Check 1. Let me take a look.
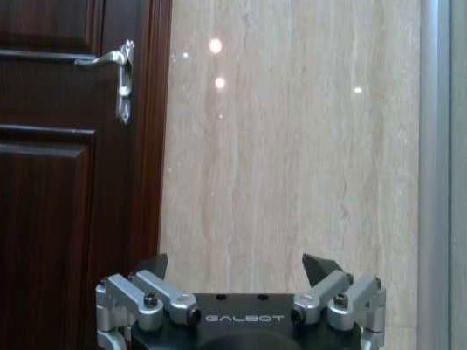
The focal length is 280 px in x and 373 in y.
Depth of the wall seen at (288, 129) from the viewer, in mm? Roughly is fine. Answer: 567
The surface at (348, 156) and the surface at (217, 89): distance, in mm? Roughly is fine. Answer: 279
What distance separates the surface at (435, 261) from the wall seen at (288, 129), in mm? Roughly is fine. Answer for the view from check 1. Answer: 326
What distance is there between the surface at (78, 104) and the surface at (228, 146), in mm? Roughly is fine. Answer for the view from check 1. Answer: 378
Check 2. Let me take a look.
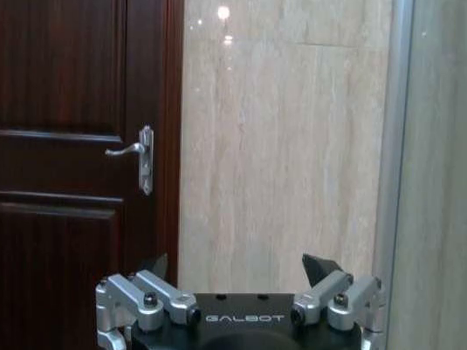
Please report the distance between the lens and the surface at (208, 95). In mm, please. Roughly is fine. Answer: 711
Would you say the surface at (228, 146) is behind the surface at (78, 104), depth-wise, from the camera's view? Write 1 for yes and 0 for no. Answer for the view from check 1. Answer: 0
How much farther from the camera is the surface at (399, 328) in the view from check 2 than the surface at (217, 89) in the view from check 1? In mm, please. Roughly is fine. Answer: 191
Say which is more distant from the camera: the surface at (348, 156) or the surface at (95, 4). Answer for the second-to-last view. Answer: surface at (95, 4)
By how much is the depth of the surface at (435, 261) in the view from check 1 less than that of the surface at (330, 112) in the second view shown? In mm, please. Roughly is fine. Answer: 181
